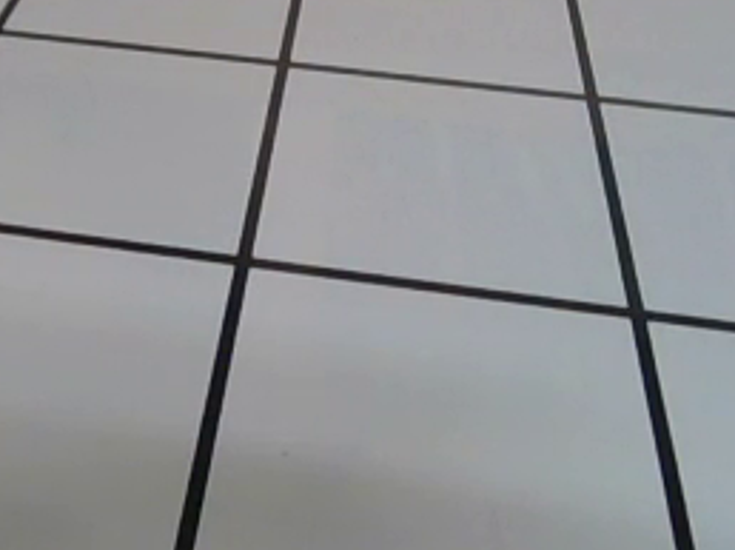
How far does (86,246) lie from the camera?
11.45 inches

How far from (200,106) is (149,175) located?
38 mm

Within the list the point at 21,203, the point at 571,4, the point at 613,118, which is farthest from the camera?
the point at 571,4

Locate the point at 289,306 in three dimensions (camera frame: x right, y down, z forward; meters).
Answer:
(-0.020, 0.008, 0.284)

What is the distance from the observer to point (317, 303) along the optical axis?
28.7cm

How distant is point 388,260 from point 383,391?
4.6 centimetres

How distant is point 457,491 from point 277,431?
40mm

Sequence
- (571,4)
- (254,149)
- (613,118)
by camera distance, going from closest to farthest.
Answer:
1. (254,149)
2. (613,118)
3. (571,4)

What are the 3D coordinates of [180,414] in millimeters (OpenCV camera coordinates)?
(-42, 31, 254)

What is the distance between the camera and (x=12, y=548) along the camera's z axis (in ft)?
0.73

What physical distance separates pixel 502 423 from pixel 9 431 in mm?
110

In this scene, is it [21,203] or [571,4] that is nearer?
[21,203]

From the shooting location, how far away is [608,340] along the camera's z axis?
29.0 centimetres

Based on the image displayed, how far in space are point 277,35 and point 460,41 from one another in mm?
63

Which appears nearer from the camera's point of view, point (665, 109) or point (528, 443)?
point (528, 443)

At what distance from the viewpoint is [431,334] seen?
283 millimetres

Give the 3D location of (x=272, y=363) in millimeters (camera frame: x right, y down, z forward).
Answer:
(-23, 20, 269)

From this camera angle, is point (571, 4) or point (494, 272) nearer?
point (494, 272)

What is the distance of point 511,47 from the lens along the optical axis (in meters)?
0.39

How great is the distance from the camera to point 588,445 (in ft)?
0.86

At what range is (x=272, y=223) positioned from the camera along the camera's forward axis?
0.31 metres

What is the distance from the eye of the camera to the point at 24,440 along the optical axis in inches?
9.52

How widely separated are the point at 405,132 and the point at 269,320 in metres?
0.09
